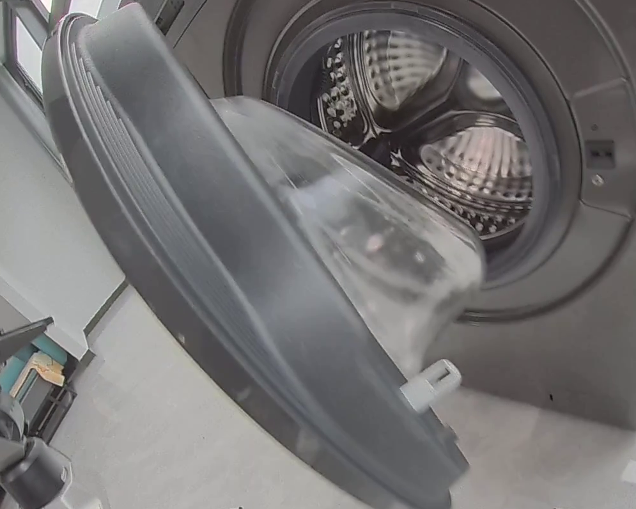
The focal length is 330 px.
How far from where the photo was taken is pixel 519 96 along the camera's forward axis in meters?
0.214

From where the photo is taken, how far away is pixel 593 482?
31.2 centimetres

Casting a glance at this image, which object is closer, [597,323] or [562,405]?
[597,323]

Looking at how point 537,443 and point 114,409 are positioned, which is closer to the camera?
point 537,443

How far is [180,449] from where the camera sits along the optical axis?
971 mm

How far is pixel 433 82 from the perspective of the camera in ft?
1.774

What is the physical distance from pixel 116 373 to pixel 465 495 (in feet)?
6.904

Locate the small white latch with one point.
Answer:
[434,382]

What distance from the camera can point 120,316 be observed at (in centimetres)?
258.7

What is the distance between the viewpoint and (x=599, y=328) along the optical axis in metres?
0.273

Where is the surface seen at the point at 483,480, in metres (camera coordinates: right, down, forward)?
(0.269, 0.368, 0.422)

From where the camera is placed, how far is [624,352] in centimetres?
26.3

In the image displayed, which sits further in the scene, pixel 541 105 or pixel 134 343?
pixel 134 343

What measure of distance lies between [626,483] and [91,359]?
310.8cm

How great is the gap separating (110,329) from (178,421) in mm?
1872

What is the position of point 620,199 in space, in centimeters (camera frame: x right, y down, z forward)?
(22.1, -5.7, 19.5)

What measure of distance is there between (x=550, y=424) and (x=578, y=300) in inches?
12.37

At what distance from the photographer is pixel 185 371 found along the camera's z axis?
4.394 ft
